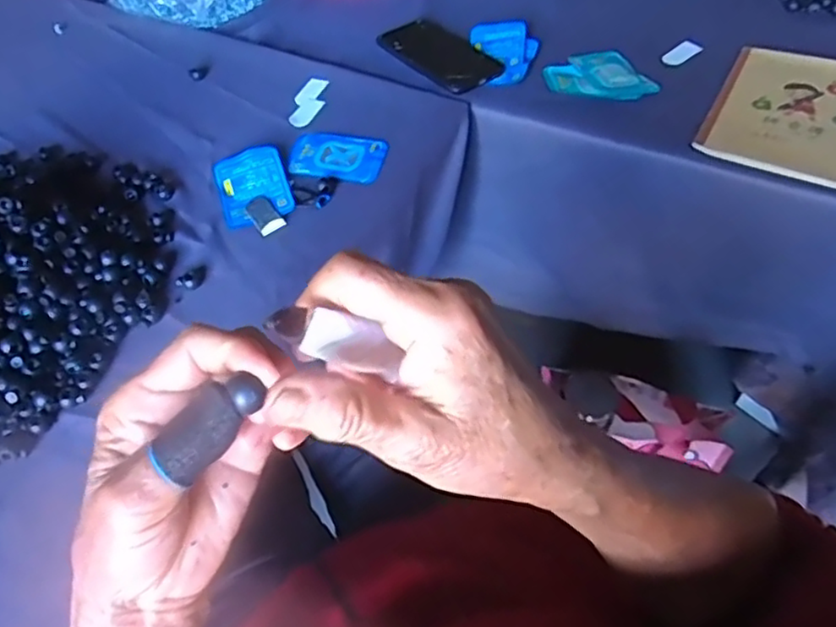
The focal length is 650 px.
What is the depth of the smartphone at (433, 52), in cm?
76.4
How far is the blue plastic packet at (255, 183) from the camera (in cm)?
62.5
